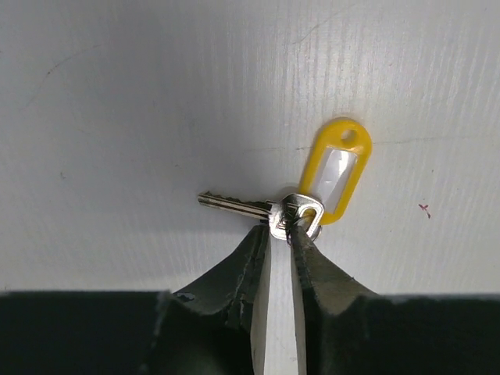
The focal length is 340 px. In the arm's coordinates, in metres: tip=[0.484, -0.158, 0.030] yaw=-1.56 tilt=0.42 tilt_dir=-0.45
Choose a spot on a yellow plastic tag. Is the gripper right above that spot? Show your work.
Yellow plastic tag: at (336, 167)
Going straight down, the gripper lands at: (278, 227)
Offset right in the picture ≈ 0.024 m
Offset up in the picture ≈ 0.028 m
Picture right, in the arm's axes = (cos(yaw), sin(yaw)) = (cos(-1.56), sin(-1.56)) = (0.011, -1.000)
Picture up, in the arm's axes = (-sin(yaw), cos(yaw)) = (1.000, 0.011)
Move = offset right × picture right + offset up × picture up = 0.024 × (0.011, -1.000) + 0.028 × (1.000, 0.011) = (0.028, -0.024) m
New position = tip + move = (0.484, -0.158) + (0.028, -0.024) = (0.512, -0.182) m
Length of the move = √(0.028² + (-0.024)²) = 0.037 m
Lined up (within 0.02 m)? 0.037 ≥ 0.02, so no
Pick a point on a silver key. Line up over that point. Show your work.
Silver key: at (238, 205)
Going straight down, the gripper lands at: (278, 227)
Offset right in the picture ≈ -0.018 m
Offset up in the picture ≈ 0.013 m
Picture right, in the arm's axes = (cos(yaw), sin(yaw)) = (cos(-1.56), sin(-1.56)) = (0.011, -1.000)
Picture up, in the arm's axes = (-sin(yaw), cos(yaw)) = (1.000, 0.011)
Move = offset right × picture right + offset up × picture up = -0.018 × (0.011, -1.000) + 0.013 × (1.000, 0.011) = (0.013, 0.018) m
New position = tip + move = (0.484, -0.158) + (0.013, 0.018) = (0.497, -0.140) m
Length of the move = √(0.013² + 0.018²) = 0.022 m
Lined up before the move (within 0.02 m)? 0.022 ≥ 0.02, so no
